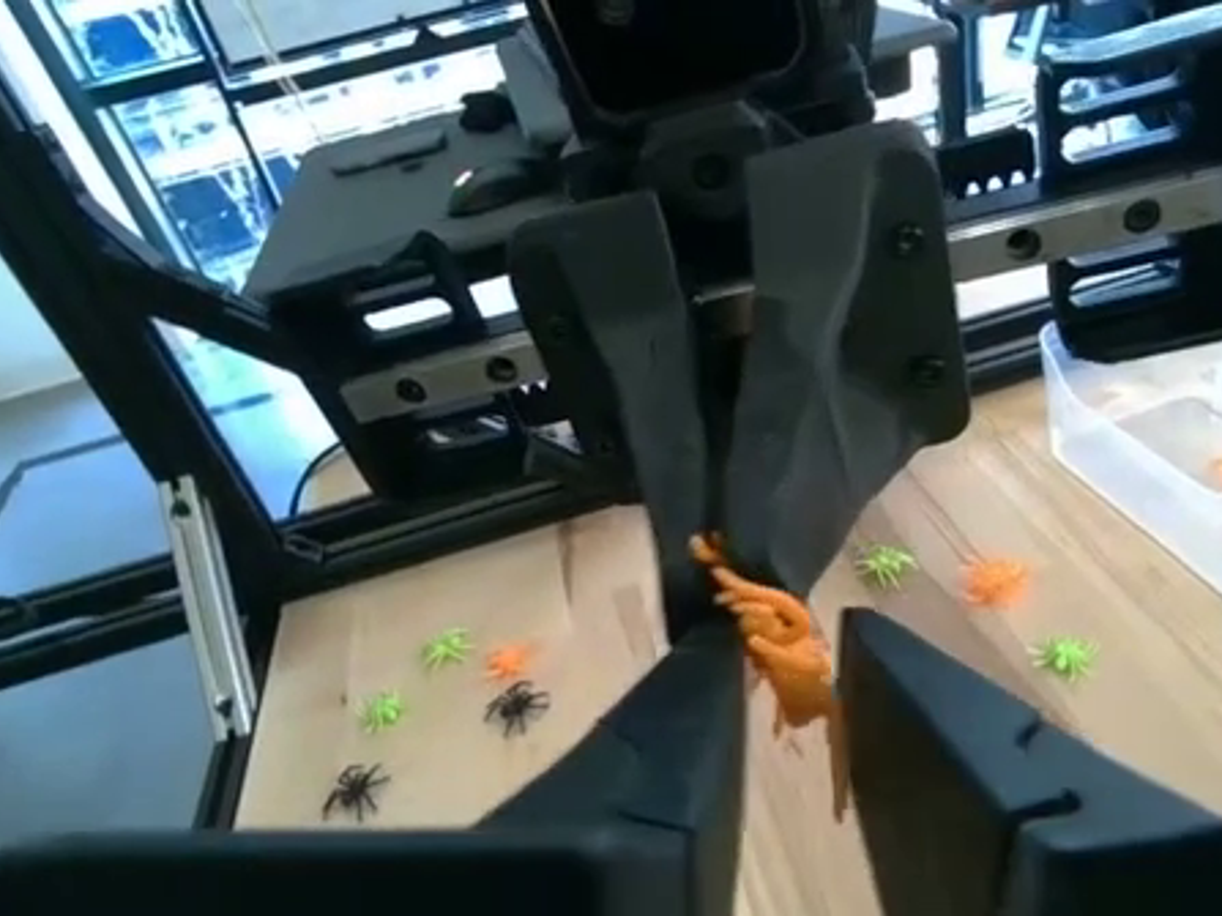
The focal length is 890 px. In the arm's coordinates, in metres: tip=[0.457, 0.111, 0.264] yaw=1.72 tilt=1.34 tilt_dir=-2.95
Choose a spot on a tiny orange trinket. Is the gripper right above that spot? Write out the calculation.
Tiny orange trinket: at (772, 632)
Spot straight below the gripper: (800, 642)
Offset right in the image ~ -0.002 m
Offset up in the image ~ -0.006 m
Image right, in the arm's axes = (cos(yaw), sin(yaw)) = (cos(1.72), sin(1.72)) = (-0.149, 0.989)
Image up, in the arm's axes = (-sin(yaw), cos(yaw)) = (-0.989, -0.149)
Move = offset right * image right + offset up * image up = -0.002 * (-0.149, 0.989) + (-0.006) * (-0.989, -0.149) = (0.006, -0.001) m
New position = tip + move = (0.457, 0.111) + (0.006, -0.001) = (0.463, 0.110) m
Distance to move = sqrt(0.006**2 + (-0.001)**2) = 0.006 m
Lined up (within 0.02 m)? 0.006 < 0.02, so yes
